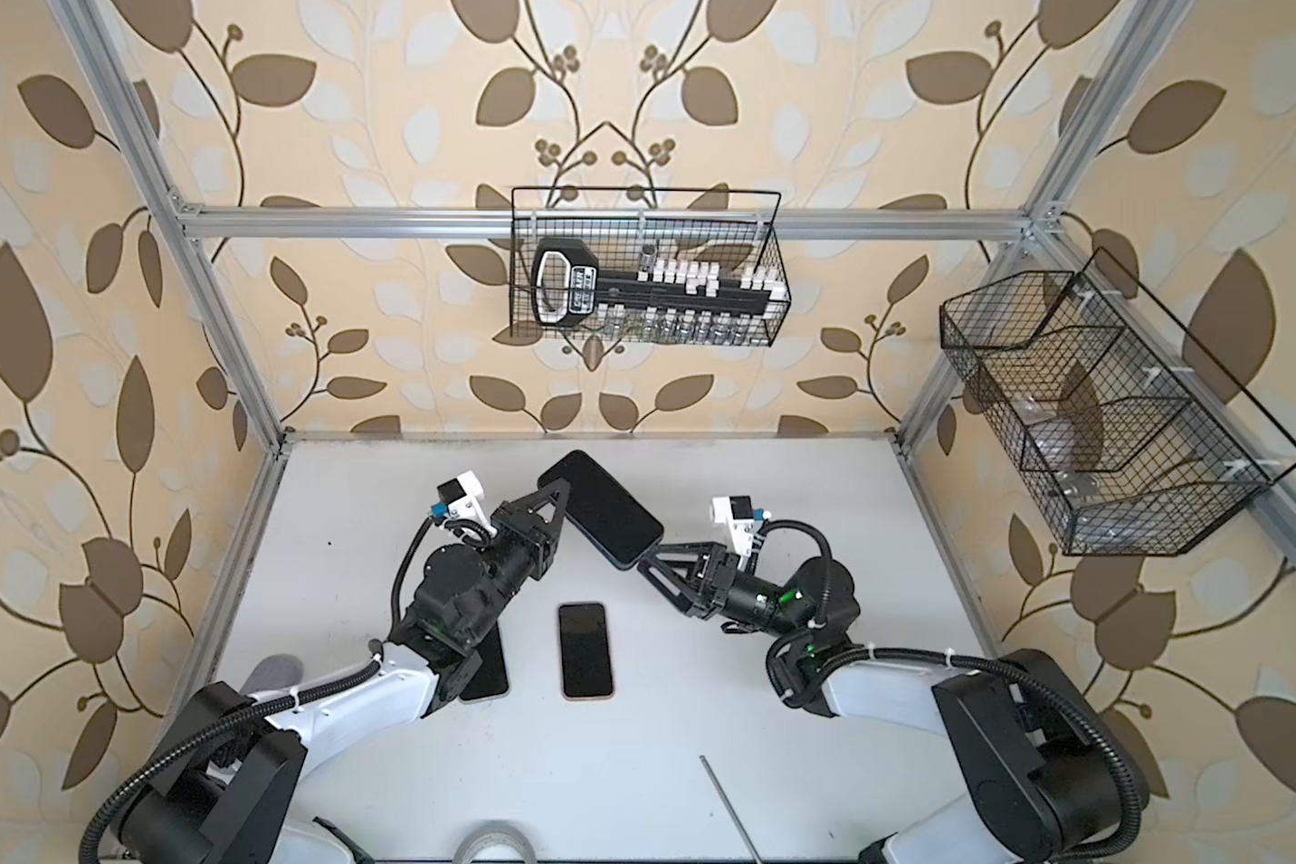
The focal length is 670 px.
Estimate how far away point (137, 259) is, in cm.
89.0
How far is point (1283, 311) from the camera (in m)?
0.63
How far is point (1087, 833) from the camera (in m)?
0.46
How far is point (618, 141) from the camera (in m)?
0.86
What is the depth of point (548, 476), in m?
0.77
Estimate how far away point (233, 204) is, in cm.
93.5
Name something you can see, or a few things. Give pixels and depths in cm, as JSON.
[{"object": "thin metal rod", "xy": [734, 819], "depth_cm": 81.2}, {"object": "middle phone in pink case", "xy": [586, 652], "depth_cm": 94.7}, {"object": "clear tape roll", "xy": [496, 830], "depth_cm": 77.4}, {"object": "black socket set holder", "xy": [682, 295], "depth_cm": 83.5}]
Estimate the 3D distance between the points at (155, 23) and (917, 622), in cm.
126.0
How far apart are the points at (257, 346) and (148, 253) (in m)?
0.23
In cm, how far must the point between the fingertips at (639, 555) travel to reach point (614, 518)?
5.8
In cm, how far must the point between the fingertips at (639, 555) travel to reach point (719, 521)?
10.3
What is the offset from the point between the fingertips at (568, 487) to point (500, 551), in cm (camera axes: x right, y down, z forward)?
-7.4, 7.0, -6.4
